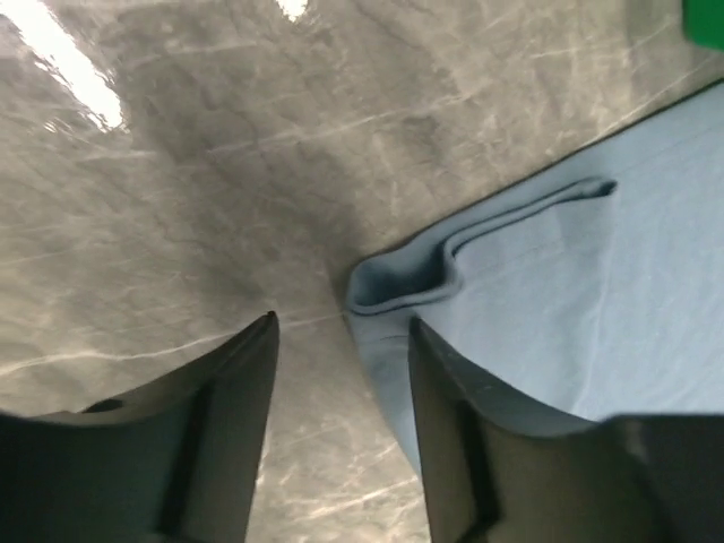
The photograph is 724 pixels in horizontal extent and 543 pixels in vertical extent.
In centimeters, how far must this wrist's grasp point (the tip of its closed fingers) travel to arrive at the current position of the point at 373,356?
3.9

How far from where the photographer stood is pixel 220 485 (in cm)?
8.9

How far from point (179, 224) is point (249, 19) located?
61 mm

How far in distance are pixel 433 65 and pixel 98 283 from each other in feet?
0.404

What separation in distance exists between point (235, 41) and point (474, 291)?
0.122m

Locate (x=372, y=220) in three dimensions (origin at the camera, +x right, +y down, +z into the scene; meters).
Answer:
(0.004, -0.019, 0.153)

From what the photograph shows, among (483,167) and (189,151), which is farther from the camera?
(483,167)

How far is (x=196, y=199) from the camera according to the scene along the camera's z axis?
5.24 inches

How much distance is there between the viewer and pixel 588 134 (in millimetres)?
160

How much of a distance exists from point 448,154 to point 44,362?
0.152m

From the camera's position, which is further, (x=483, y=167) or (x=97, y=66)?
(x=483, y=167)

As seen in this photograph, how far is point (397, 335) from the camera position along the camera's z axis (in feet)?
0.577

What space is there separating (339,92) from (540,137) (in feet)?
0.244

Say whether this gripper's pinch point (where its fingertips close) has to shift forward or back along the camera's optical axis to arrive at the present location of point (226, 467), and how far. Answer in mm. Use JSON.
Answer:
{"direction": "back", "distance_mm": 57}

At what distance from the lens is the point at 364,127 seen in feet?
0.445

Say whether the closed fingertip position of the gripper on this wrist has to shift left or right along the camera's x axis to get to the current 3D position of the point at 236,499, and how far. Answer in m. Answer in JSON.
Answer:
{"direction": "left", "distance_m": 0.023}

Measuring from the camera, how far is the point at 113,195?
126 millimetres

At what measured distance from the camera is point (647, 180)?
0.587 feet

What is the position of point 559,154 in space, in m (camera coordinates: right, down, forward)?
(0.073, -0.044, 0.161)

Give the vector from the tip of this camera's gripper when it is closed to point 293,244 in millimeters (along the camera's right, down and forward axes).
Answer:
(-17, -28, 0)

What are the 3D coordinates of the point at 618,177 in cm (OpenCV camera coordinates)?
(10.2, -3.8, 17.3)

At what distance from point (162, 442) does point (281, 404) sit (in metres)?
0.128

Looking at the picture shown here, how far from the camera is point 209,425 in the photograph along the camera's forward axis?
0.082m

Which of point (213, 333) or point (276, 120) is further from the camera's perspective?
point (213, 333)

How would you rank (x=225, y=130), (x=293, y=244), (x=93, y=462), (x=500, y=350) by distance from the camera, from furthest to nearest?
(x=500, y=350) > (x=293, y=244) > (x=225, y=130) > (x=93, y=462)

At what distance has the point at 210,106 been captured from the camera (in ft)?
0.396

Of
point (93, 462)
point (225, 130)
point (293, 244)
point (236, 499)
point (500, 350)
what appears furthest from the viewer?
point (500, 350)
